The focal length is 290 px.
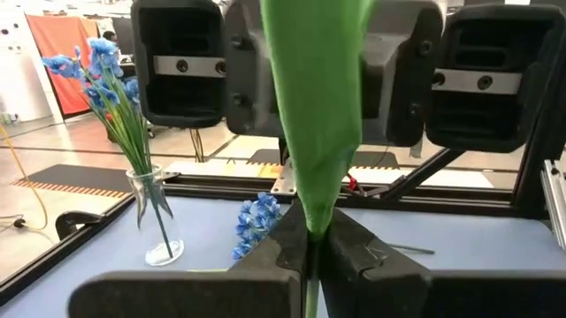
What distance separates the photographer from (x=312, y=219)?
82mm

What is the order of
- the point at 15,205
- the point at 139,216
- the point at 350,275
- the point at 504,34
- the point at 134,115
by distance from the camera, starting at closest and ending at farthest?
1. the point at 350,275
2. the point at 504,34
3. the point at 134,115
4. the point at 139,216
5. the point at 15,205

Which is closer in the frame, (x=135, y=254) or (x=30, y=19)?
(x=135, y=254)

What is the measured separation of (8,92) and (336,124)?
6090mm

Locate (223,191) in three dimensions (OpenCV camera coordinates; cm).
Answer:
(-13.0, 6.2, 59.9)

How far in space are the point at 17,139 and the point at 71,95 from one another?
42.47 inches

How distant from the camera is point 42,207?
2.290 meters

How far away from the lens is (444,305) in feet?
0.117

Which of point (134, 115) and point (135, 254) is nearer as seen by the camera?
point (134, 115)

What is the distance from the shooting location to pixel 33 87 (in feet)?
14.659

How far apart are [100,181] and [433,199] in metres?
2.968

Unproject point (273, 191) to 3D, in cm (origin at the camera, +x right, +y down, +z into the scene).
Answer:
(-2.4, 5.9, 57.6)

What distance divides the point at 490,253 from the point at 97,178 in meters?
3.163

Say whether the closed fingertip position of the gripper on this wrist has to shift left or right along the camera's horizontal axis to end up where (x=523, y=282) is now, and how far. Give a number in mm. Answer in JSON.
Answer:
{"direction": "right", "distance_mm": 19}

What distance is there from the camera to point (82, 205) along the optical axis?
7.493 feet

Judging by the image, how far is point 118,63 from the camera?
34.2 centimetres

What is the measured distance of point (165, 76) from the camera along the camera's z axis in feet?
0.482

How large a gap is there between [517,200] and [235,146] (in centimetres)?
307.3

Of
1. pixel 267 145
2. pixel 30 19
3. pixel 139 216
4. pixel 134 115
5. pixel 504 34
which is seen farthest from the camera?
pixel 30 19

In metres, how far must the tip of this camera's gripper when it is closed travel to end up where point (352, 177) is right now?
0.485

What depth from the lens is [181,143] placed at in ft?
11.701

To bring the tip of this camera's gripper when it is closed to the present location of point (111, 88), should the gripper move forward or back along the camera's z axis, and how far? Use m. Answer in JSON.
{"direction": "forward", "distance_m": 0.226}

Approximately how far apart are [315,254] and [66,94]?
5.997m

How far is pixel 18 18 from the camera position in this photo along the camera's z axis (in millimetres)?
4207

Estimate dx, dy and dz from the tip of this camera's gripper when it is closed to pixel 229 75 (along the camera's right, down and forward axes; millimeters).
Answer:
(-34, -56, 12)

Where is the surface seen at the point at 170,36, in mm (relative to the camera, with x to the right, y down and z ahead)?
(-56, -61, 139)

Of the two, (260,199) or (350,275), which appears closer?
(350,275)
